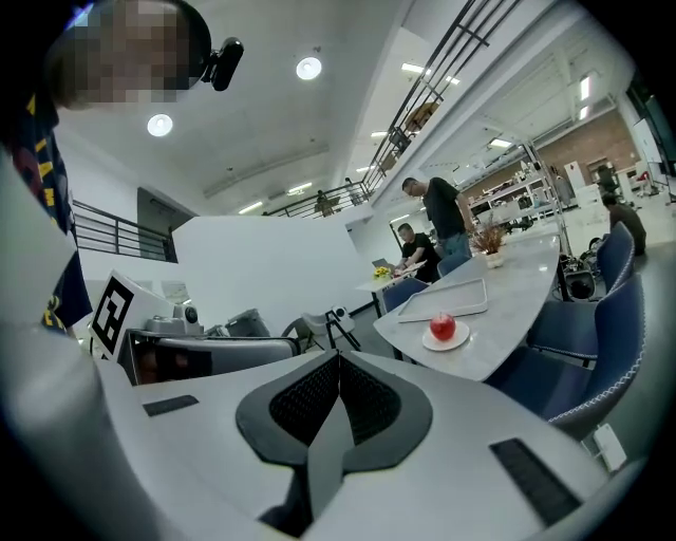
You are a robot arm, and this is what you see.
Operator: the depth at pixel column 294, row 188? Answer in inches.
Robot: roughly 259.6 inches
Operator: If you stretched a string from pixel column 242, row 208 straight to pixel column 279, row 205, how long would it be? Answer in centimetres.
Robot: roughly 174.1 centimetres
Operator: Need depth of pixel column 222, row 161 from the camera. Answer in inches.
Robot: roughly 151.8 inches
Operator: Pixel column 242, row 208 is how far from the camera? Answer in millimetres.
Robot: roughly 6313 millimetres
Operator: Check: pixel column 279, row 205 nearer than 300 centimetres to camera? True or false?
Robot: false
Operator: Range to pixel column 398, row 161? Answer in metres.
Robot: roughly 3.042 metres
